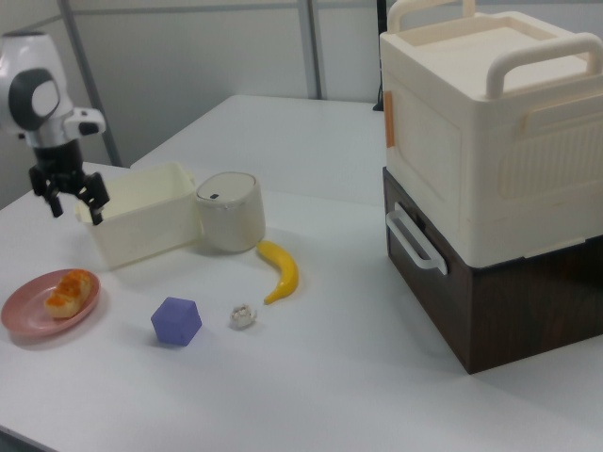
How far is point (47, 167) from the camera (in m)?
0.994
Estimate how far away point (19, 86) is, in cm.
83.3
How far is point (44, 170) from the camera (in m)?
1.001
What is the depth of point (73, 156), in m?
1.006
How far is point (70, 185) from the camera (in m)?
1.028
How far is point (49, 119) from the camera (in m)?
0.944
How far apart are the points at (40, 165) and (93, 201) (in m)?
0.108
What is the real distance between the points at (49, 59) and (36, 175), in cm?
24.0
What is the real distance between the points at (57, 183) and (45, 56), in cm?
23.6
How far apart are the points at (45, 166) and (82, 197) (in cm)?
8.2
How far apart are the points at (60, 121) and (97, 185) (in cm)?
13.0
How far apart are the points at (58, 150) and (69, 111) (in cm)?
6.9
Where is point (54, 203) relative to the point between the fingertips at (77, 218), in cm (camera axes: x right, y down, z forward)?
-4.3, -2.9, -0.5
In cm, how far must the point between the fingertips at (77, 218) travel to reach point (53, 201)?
5.5
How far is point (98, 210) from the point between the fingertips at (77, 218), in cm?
6.2
